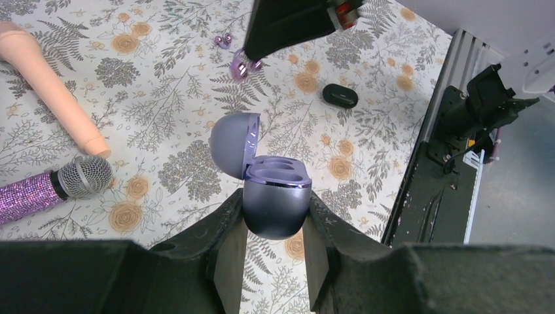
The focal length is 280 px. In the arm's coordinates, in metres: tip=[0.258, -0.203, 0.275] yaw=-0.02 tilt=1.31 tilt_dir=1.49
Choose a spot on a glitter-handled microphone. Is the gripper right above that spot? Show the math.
Glitter-handled microphone: at (72, 180)
Spot straight below the gripper: (274, 195)
Error right in the picture ~ -0.198 m
Error up in the picture ~ 0.069 m
Picture right, in the arm's axes = (cos(yaw), sin(yaw)) = (cos(-0.02), sin(-0.02)) = (1.000, -0.020)
Picture up, in the arm's axes = (-sin(yaw), cos(yaw)) = (0.020, 1.000)
Move = error right * picture right + error up * picture up = -0.198 * (1.000, -0.020) + 0.069 * (0.020, 1.000) = (-0.197, 0.073) m
New position = tip + move = (0.258, -0.203) + (-0.197, 0.073) = (0.061, -0.130) m
Length of the move = sqrt((-0.197)**2 + 0.073**2) = 0.210 m
Lined up (within 0.02 m)? 0.210 >= 0.02, so no
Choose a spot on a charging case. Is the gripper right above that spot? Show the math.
Charging case: at (275, 199)
Spot straight below the gripper: (274, 195)
Error right in the picture ~ -0.009 m
Error up in the picture ~ -0.015 m
Picture right, in the arm's axes = (cos(yaw), sin(yaw)) = (cos(-0.02), sin(-0.02)) = (1.000, -0.020)
Picture up, in the arm's axes = (-sin(yaw), cos(yaw)) = (0.020, 1.000)
Move = error right * picture right + error up * picture up = -0.009 * (1.000, -0.020) + (-0.015) * (0.020, 1.000) = (-0.009, -0.015) m
New position = tip + move = (0.258, -0.203) + (-0.009, -0.015) = (0.249, -0.218) m
Length of the move = sqrt((-0.009)**2 + (-0.015)**2) = 0.017 m
Lined up (within 0.02 m)? 0.017 < 0.02, so yes
